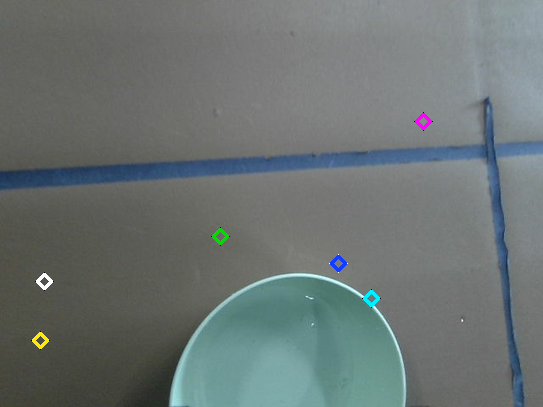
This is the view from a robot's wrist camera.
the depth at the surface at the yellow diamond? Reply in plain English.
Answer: Estimated at 8.2 inches.
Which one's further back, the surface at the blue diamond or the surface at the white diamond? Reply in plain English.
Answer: That would be the surface at the blue diamond.
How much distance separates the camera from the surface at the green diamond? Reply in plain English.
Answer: Around 9.2 inches.
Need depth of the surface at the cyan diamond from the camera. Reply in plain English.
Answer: 10.1 inches.
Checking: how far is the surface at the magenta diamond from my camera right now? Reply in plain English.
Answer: Looks like 10.7 inches.
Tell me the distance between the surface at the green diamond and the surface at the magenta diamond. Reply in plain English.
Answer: Close to 6.3 inches.
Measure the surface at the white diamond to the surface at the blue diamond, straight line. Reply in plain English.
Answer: Roughly 6.6 inches.
